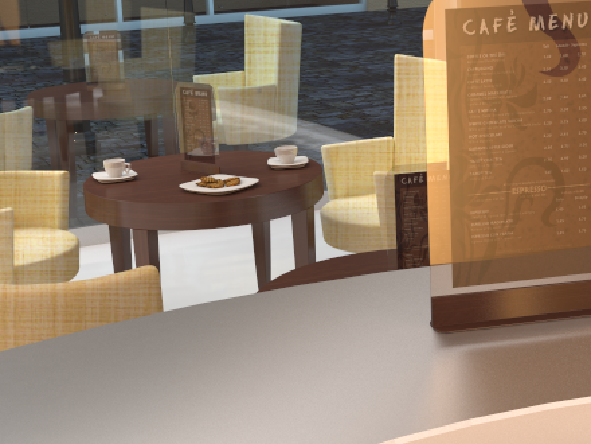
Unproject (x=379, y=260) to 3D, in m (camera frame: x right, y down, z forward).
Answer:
(0.23, 0.10, 3.23)

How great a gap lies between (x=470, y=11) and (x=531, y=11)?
0.08 meters

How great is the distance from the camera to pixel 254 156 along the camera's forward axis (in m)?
4.69

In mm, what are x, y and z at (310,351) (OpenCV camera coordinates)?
(19, 153, 1422)

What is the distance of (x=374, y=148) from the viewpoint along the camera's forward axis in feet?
16.2

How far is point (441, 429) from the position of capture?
3.93 feet

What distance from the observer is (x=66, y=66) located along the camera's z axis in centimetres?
591

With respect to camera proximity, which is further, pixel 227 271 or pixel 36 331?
pixel 227 271

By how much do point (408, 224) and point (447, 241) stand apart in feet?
4.58

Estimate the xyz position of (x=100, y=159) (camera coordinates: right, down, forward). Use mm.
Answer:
(-980, -317, 6073)

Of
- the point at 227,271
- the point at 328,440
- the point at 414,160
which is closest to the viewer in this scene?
the point at 328,440

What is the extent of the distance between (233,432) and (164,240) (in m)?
4.99

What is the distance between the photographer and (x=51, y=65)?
588 centimetres

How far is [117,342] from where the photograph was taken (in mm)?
1495

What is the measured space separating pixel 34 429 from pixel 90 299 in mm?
830

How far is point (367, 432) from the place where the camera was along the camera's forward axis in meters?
1.20

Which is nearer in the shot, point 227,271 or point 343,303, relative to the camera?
point 343,303

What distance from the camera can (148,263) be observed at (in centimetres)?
409

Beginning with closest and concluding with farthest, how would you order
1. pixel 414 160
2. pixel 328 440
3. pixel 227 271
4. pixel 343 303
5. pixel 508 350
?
pixel 328 440, pixel 508 350, pixel 343 303, pixel 414 160, pixel 227 271

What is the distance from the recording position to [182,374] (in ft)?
4.52

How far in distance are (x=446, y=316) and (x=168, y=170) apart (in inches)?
124

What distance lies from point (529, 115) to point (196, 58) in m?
4.84

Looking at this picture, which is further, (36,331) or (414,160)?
(414,160)
